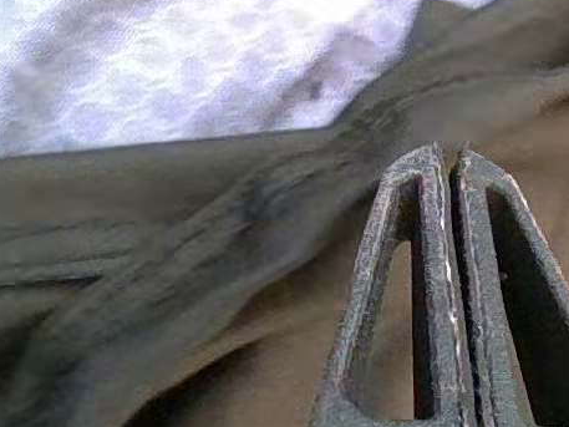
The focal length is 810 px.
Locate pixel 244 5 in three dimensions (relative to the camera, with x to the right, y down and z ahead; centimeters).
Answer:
(-0.9, -4.6, 18.3)

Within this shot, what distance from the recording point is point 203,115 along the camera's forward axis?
18.1 centimetres

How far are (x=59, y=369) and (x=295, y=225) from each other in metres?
0.053

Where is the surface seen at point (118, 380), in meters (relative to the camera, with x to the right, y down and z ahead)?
(-0.030, 0.031, 0.155)

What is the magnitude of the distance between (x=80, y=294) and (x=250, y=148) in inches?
1.77

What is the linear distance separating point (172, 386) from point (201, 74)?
6.7 centimetres

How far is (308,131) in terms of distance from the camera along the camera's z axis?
18.0 cm

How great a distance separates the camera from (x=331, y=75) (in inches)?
7.54

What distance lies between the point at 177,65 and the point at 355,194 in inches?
1.88

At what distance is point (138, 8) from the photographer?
0.567ft

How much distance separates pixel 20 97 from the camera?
165 mm

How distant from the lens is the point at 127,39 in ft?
0.567

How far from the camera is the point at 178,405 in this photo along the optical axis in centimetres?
17.2

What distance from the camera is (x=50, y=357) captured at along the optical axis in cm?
15.9

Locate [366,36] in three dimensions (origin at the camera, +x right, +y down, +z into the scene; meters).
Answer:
(0.020, -0.043, 0.195)

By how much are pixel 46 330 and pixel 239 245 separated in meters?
0.040

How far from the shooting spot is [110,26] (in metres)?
0.171
